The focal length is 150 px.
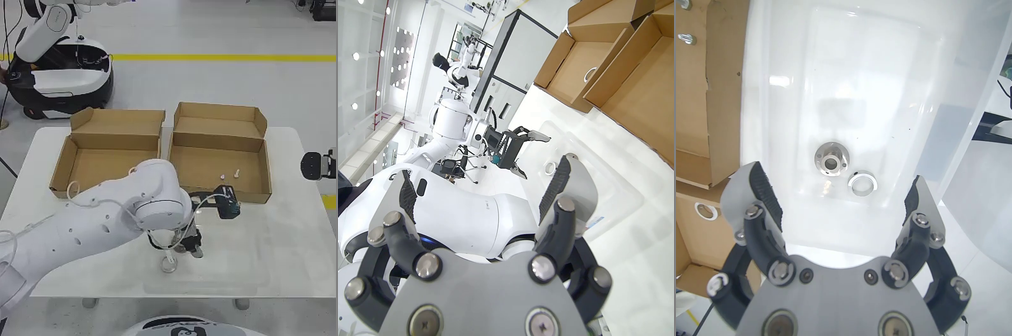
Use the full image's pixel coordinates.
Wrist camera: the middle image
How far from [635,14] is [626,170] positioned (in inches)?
14.25

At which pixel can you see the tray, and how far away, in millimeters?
(609, 178), 369 millimeters

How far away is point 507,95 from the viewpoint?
1063mm

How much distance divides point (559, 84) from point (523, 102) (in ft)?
0.868

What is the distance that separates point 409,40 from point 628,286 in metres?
6.766

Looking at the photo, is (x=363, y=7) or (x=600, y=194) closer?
(x=600, y=194)

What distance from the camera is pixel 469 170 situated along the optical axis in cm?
373.6

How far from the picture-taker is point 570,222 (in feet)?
0.233

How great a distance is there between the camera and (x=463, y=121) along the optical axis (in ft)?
1.145

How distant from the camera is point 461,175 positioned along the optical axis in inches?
140.02

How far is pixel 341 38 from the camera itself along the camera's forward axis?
2847 millimetres

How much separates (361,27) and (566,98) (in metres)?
6.134

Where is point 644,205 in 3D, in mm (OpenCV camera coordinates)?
(258, 69, 300)

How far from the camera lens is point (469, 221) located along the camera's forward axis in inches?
18.28

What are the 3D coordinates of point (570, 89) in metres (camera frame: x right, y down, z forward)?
(0.228, -0.278, 0.555)

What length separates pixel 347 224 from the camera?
1.094 feet

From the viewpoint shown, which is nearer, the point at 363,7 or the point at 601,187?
the point at 601,187

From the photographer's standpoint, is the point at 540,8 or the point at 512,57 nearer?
the point at 512,57
